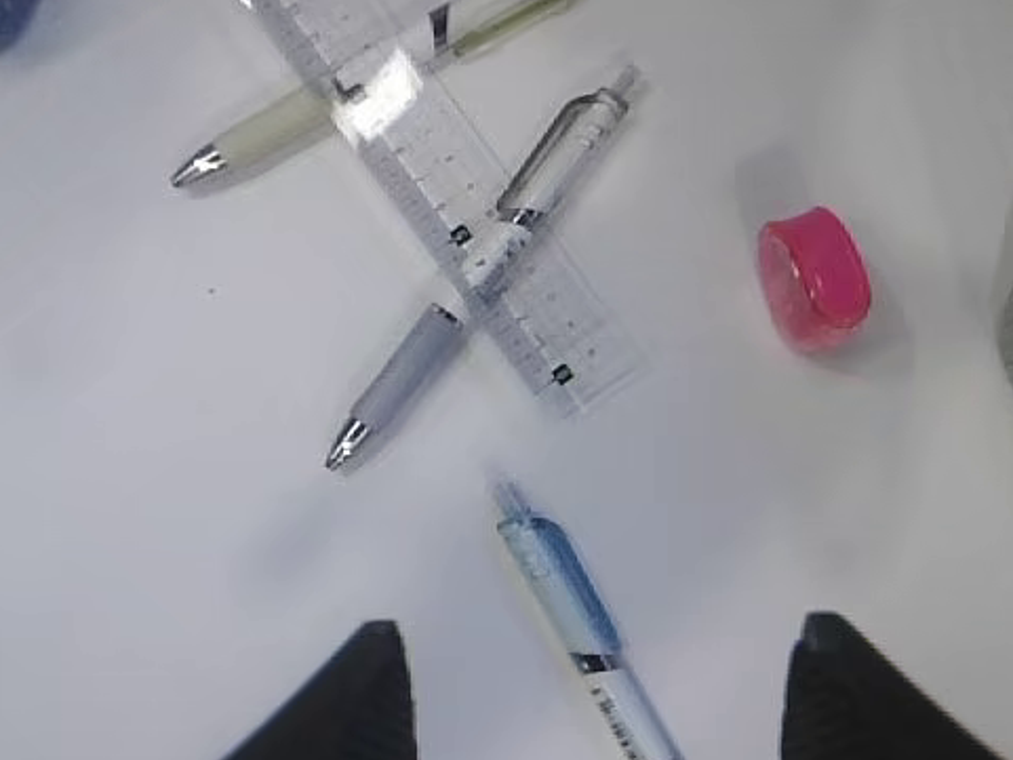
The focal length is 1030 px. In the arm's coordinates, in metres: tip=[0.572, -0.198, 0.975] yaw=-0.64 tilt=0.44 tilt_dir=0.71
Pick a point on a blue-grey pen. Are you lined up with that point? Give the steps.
Blue-grey pen: at (538, 542)
Going straight down, the gripper lands at: (521, 517)
Offset right in the picture ≈ 0.005 m
Offset up in the picture ≈ -0.006 m
Picture right, in the arm's axes = (cos(yaw), sin(yaw)) = (cos(-0.64), sin(-0.64)) = (0.802, -0.597)
Picture up, in the arm's axes = (-sin(yaw), cos(yaw)) = (0.597, 0.802)
Move = offset right × picture right + offset up × picture up = 0.005 × (0.802, -0.597) + (-0.006) × (0.597, 0.802) = (0.000, -0.008) m
Goal = tip + move = (0.572, -0.198) + (0.000, -0.008) = (0.572, -0.206) m
Length of the move = √(0.000² + (-0.008)²) = 0.008 m
Lined up (within 0.02 m)? 0.008 < 0.02, so yes
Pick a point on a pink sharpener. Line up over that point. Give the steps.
Pink sharpener: at (813, 270)
Going straight down, the gripper lands at: (521, 517)
Offset right in the picture ≈ 0.079 m
Offset up in the picture ≈ 0.069 m
Picture right, in the arm's axes = (cos(yaw), sin(yaw)) = (cos(-0.64), sin(-0.64)) = (0.802, -0.597)
Picture up, in the arm's axes = (-sin(yaw), cos(yaw)) = (0.597, 0.802)
Move = offset right × picture right + offset up × picture up = 0.079 × (0.802, -0.597) + 0.069 × (0.597, 0.802) = (0.105, 0.008) m
Goal = tip + move = (0.572, -0.198) + (0.105, 0.008) = (0.677, -0.190) m
Length of the move = √(0.105² + 0.008²) = 0.105 m
Already lined up (within 0.02 m)? 0.105 ≥ 0.02, so no
